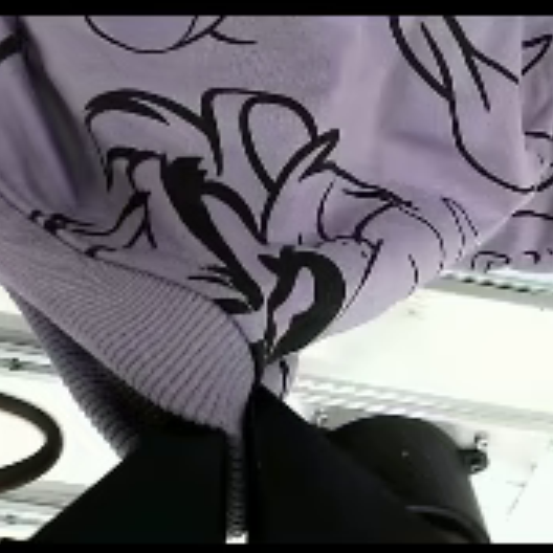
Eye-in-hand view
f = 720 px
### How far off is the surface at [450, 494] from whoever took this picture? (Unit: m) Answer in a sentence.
From the viewpoint of this photo, the surface at [450, 494] is 0.400 m away.

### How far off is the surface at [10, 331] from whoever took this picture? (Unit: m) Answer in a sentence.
From the viewpoint of this photo, the surface at [10, 331] is 0.419 m away.

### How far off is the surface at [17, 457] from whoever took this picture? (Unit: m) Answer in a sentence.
From the viewpoint of this photo, the surface at [17, 457] is 0.466 m away.

